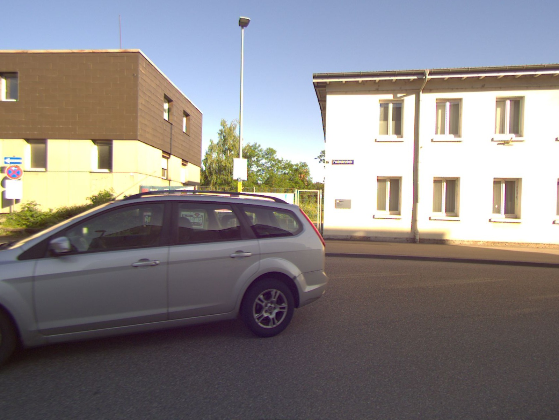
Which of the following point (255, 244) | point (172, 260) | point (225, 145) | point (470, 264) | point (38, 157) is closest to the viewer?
point (172, 260)

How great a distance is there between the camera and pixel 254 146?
159 feet

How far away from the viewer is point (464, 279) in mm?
7101

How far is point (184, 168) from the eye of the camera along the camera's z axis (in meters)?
21.7

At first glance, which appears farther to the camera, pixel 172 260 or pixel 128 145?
pixel 128 145

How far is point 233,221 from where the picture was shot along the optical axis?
3816 mm

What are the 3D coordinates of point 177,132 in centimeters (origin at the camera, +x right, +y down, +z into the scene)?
(-584, -425, 1979)

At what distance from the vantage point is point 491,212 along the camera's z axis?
45.1 feet

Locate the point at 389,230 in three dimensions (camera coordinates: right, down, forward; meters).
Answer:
(4.52, 0.82, 14.07)

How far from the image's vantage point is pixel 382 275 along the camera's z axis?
7243mm

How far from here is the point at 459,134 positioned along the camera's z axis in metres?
13.6

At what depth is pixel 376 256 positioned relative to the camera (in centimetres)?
1006

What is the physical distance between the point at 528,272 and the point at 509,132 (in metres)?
7.50

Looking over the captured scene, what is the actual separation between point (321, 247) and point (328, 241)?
15 centimetres

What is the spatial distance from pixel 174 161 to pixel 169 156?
80 centimetres

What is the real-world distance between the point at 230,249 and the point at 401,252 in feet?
25.3

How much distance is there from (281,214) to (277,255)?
0.49m

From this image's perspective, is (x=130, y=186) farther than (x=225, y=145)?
No

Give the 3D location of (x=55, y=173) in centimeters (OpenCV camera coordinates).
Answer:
(-976, -151, 1497)

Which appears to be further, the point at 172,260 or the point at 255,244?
the point at 255,244

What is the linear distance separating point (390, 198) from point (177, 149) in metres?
12.2

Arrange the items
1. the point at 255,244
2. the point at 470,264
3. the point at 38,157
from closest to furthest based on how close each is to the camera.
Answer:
the point at 255,244
the point at 470,264
the point at 38,157

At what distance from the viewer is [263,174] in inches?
1580
